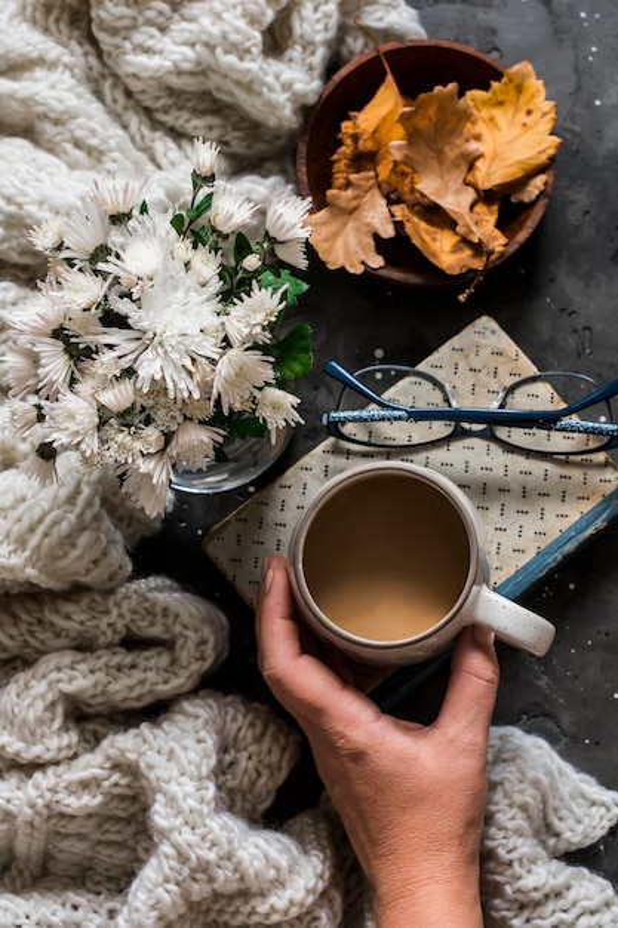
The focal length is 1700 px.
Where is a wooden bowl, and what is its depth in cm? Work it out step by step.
Location: (412, 83)
Edges: (365, 54), (466, 282)
Size in pixels = √((466 − 365)² + (282 − 54)²) = 249 px
Actual size ≈ 12.5 cm
Depth = focal length × actual size / size in pixels = 1700 × 12.5 / 249 = 85.3 cm
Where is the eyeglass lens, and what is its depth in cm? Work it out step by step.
Location: (550, 400)
Edges: (501, 406), (611, 420)
Size in pixels = √((611 − 501)² + (420 − 406)²) = 111 px
Actual size ≈ 5.5 cm
Depth = focal length × actual size / size in pixels = 1700 × 5.5 / 111 = 84.2 cm
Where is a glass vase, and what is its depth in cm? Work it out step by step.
Location: (234, 464)
Edges: (174, 488), (291, 436)
Size in pixels = √((291 − 174)² + (488 − 436)²) = 128 px
Actual size ≈ 6.3 cm
Depth = focal length × actual size / size in pixels = 1700 × 6.3 / 128 = 83.7 cm
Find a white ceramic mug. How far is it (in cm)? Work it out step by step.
Location: (399, 568)
Edges: (301, 518), (547, 648)
Size in pixels = √((547 − 301)² + (648 − 518)²) = 278 px
Actual size ≈ 12.6 cm
Depth = focal length × actual size / size in pixels = 1700 × 12.6 / 278 = 77.1 cm
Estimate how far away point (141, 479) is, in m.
0.68
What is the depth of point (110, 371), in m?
0.66
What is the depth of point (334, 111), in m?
0.86
